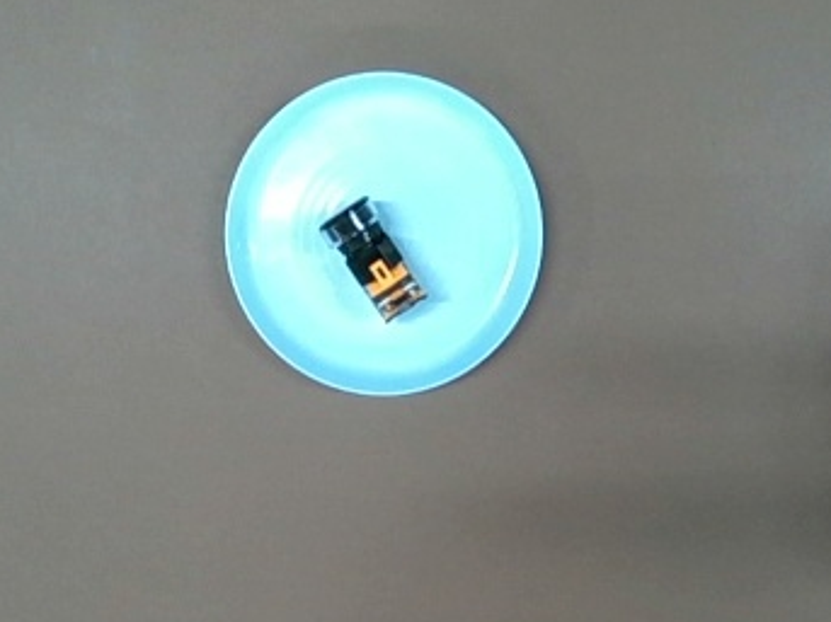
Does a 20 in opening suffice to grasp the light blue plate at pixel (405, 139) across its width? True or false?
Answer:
true
